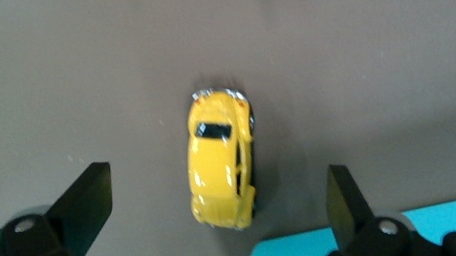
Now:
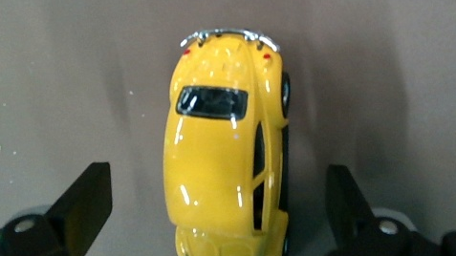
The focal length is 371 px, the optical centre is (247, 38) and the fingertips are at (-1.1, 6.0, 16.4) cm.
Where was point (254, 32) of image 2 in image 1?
[233, 90]
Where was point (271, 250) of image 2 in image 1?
[246, 208]
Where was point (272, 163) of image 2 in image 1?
[245, 161]
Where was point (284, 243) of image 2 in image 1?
[253, 203]
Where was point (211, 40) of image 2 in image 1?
[210, 95]
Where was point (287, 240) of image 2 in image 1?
[255, 202]
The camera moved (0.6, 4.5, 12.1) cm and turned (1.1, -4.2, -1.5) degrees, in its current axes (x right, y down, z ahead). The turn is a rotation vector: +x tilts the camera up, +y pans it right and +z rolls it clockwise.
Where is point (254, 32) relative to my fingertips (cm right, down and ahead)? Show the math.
Same point in image 1: (233, 90)
Lens distortion: small
Without the rotation = (233, 90) rotated by (-1.1, 4.2, 1.5) degrees = (259, 97)
Shift in y = 97 - 32 = 65 px
Pixels from centre = 97 - 38 = 59 px
Depth = (focal length × move down - pixels from centre × move ahead) / shift = (371 × 4.5 - 59 × 12.1) / 65 = (1669.5 - 713.9) / 65 = 955.6 / 65 = 14.7 cm
Right of the camera = (x - centre x) × depth / focal length = (254 - 247) × 14.7 / 371 = 0.3 cm
Down from the camera = (y - centre y) × depth / focal length = (32 - 38) × 14.7 / 371 = -0.2 cm
From the fingertips = (right, down, depth) - fingertips = (0.3, -0.2, 14.7) - (-1.1, 6.0, 16.4) = (1.4, -6.2, -1.7) cm
Between the fingers? no
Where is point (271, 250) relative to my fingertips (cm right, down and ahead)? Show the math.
Same point in image 1: (246, 208)
Lens distortion: small
Without the rotation = (246, 208) rotated by (-1.1, 4.2, 1.5) degrees = (269, 217)
Shift in y = 217 - 250 = -33 px
Pixels from centre = 217 - 38 = 179 px
Depth = (focal length × move down - pixels from centre × move ahead) / shift = (371 × 4.5 - 179 × 12.1) / (-33) = (1669.5 - 2165.9) / (-33) = -496.4 / (-33) = 15.0 cm
Right of the camera = (x - centre x) × depth / focal length = (271 - 247) × 15.0 / 371 = 1.0 cm
Down from the camera = (y - centre y) × depth / focal length = (250 - 38) × 15.0 / 371 = 8.6 cm
From the fingertips = (right, down, depth) - fingertips = (1.0, 8.6, 15.0) - (-1.1, 6.0, 16.4) = (2.1, 2.6, -1.4) cm
Between the fingers? no
